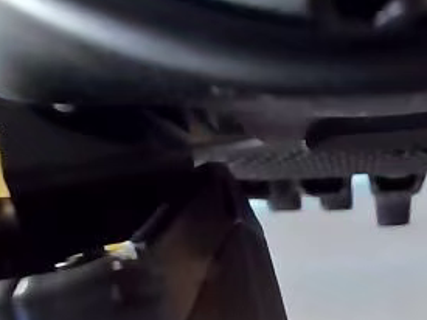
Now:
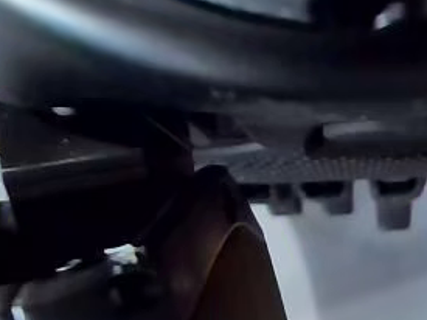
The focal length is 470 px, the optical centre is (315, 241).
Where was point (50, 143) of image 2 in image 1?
on the gripper
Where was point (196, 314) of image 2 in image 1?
on the gripper
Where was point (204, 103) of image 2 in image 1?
on the gripper
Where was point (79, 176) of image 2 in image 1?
on the gripper
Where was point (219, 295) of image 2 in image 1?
on the gripper
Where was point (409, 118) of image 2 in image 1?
on the gripper
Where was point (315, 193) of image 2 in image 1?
on the gripper
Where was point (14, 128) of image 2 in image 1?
on the gripper
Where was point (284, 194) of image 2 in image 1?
on the gripper
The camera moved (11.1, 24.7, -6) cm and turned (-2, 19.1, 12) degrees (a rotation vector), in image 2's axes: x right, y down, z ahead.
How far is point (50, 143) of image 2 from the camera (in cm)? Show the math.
In image 1: it moves with the camera, so can't triangulate
Depth ≈ 6.5 cm
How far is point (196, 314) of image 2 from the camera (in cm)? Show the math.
In image 1: it moves with the camera, so can't triangulate
Depth ≈ 5.8 cm
